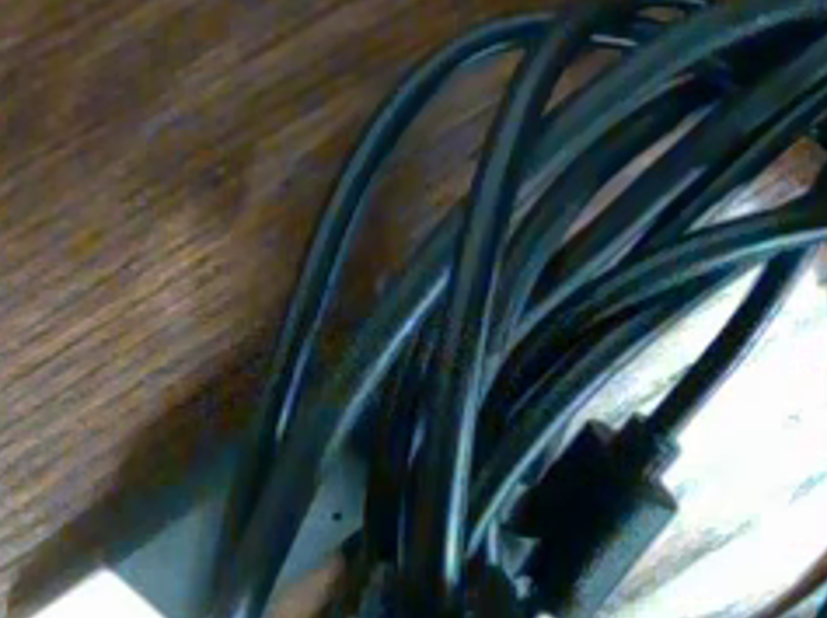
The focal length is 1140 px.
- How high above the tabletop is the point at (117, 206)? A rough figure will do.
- 0 millimetres.
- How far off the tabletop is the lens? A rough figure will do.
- 101 millimetres.
